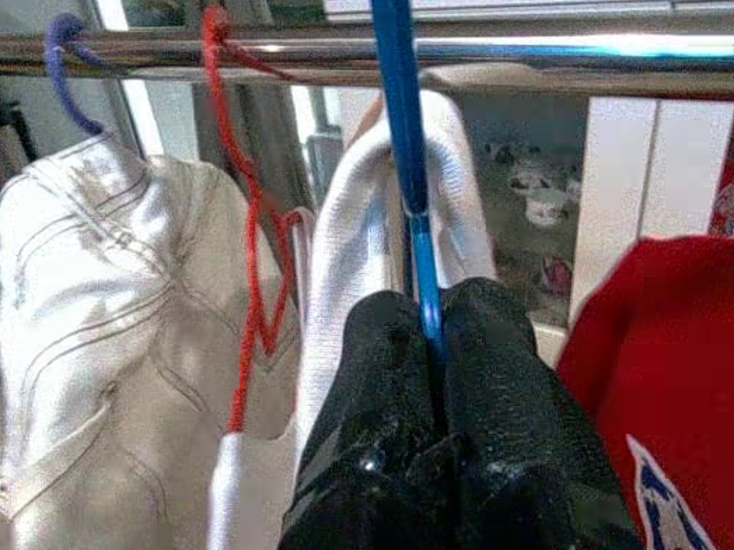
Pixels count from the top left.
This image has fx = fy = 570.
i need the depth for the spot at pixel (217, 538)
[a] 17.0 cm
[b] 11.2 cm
a

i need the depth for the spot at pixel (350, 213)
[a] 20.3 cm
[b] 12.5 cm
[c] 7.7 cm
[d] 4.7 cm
b

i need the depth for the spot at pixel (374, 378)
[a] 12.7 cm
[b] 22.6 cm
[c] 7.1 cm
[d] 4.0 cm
c

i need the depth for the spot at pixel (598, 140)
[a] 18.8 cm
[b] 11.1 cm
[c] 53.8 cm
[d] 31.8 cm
c

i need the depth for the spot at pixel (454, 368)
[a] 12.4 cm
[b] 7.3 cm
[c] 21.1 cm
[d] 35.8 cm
b

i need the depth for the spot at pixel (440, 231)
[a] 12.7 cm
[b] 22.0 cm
a

